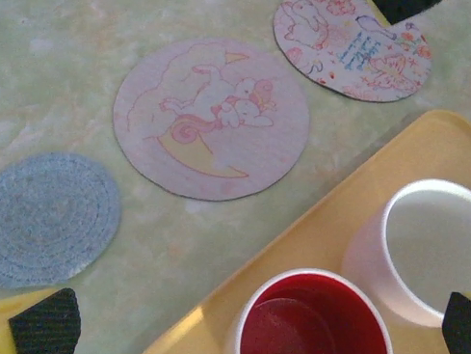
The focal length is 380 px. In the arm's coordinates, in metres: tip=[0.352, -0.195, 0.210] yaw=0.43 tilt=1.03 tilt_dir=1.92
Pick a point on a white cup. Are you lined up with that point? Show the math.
White cup: at (448, 249)
Going straight down, the gripper lands at: (230, 334)
Gap right in the image: about 0.144 m
Gap up in the image: about 0.058 m
Image right, in the arm's axes = (cos(yaw), sin(yaw)) = (cos(0.43), sin(0.43)) = (0.909, 0.417)
Image up, in the arm's axes = (-sin(yaw), cos(yaw)) = (-0.417, 0.909)
Move = gap right * image right + gap up * image up = 0.144 * (0.909, 0.417) + 0.058 * (-0.417, 0.909) = (0.107, 0.113) m
New position = tip + move = (0.352, -0.195) + (0.107, 0.113) = (0.459, -0.082) m
Length of the move = sqrt(0.107^2 + 0.113^2) = 0.156 m
Lined up (within 0.02 m)? 0.156 >= 0.02, so no
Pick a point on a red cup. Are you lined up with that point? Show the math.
Red cup: at (312, 342)
Going straight down, the gripper lands at: (230, 334)
Gap right in the image: about 0.062 m
Gap up in the image: about 0.003 m
Image right, in the arm's axes = (cos(yaw), sin(yaw)) = (cos(0.43), sin(0.43)) = (0.909, 0.417)
Image up, in the arm's axes = (-sin(yaw), cos(yaw)) = (-0.417, 0.909)
Move = gap right * image right + gap up * image up = 0.062 * (0.909, 0.417) + 0.003 * (-0.417, 0.909) = (0.055, 0.029) m
New position = tip + move = (0.352, -0.195) + (0.055, 0.029) = (0.407, -0.166) m
Length of the move = sqrt(0.055^2 + 0.029^2) = 0.062 m
Lined up (within 0.02 m)? 0.062 >= 0.02, so no
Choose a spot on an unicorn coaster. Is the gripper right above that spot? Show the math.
Unicorn coaster: at (209, 119)
Going straight down, the gripper lands at: (230, 334)
Gap right in the image: about -0.024 m
Gap up in the image: about 0.187 m
Image right, in the arm's axes = (cos(yaw), sin(yaw)) = (cos(0.43), sin(0.43)) = (0.909, 0.417)
Image up, in the arm's axes = (-sin(yaw), cos(yaw)) = (-0.417, 0.909)
Move = gap right * image right + gap up * image up = -0.024 * (0.909, 0.417) + 0.187 * (-0.417, 0.909) = (-0.100, 0.160) m
New position = tip + move = (0.352, -0.195) + (-0.100, 0.160) = (0.252, -0.035) m
Length of the move = sqrt((-0.100)^2 + 0.160^2) = 0.189 m
Lined up (within 0.02 m)? 0.189 >= 0.02, so no
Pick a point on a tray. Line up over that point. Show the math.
Tray: at (332, 227)
Going straight down, the gripper lands at: (230, 334)
Gap right in the image: about 0.085 m
Gap up in the image: about 0.091 m
Image right, in the arm's axes = (cos(yaw), sin(yaw)) = (cos(0.43), sin(0.43)) = (0.909, 0.417)
Image up, in the arm's axes = (-sin(yaw), cos(yaw)) = (-0.417, 0.909)
Move = gap right * image right + gap up * image up = 0.085 * (0.909, 0.417) + 0.091 * (-0.417, 0.909) = (0.039, 0.118) m
New position = tip + move = (0.352, -0.195) + (0.039, 0.118) = (0.391, -0.077) m
Length of the move = sqrt(0.039^2 + 0.118^2) = 0.124 m
Already lined up (within 0.02 m)? 0.124 >= 0.02, so no
